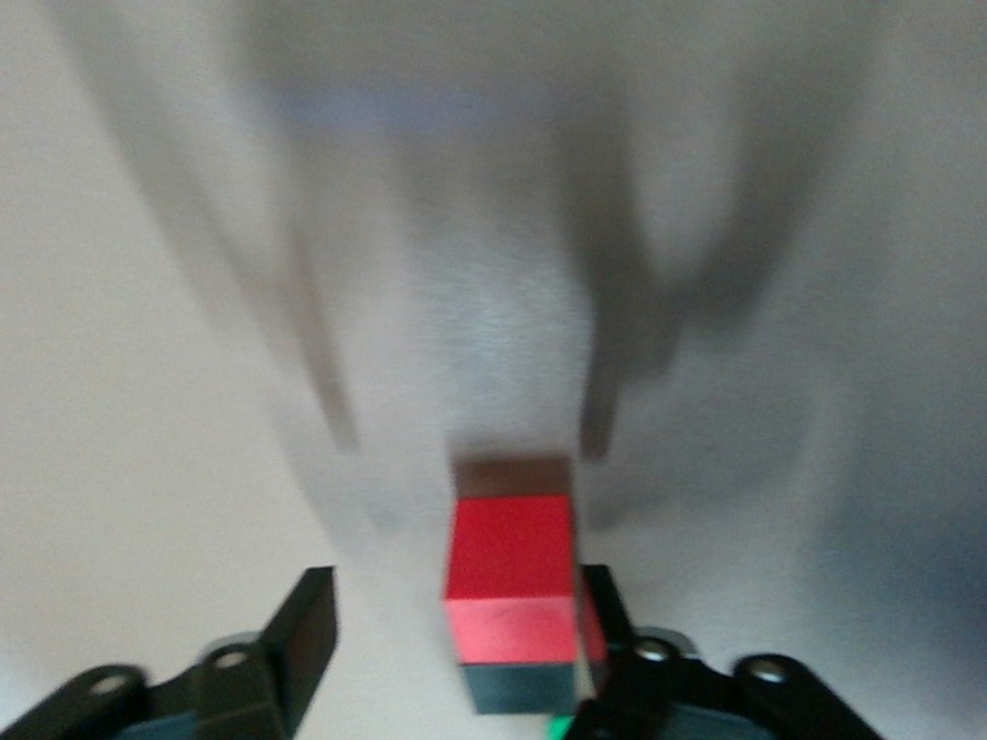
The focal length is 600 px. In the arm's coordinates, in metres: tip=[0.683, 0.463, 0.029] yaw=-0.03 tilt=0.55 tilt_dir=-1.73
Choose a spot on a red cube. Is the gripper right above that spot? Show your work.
Red cube: pixel (509, 574)
Spot straight below the gripper: (458, 589)
Gap right in the image: about 0.015 m
Gap up in the image: about 0.005 m
Image right, in the arm's axes = (cos(yaw), sin(yaw)) = (cos(-0.03), sin(-0.03)) = (1.000, -0.030)
Image up, in the arm's axes = (-sin(yaw), cos(yaw)) = (0.030, 1.000)
Move = gap right * image right + gap up * image up = 0.015 * (1.000, -0.030) + 0.005 * (0.030, 1.000) = (0.015, 0.005) m
Target = tip + move = (0.683, 0.463) + (0.015, 0.005) = (0.698, 0.468) m
Distance to move = sqrt(0.015^2 + 0.005^2) = 0.016 m
Lined up (within 0.02 m)? 0.016 < 0.02, so yes
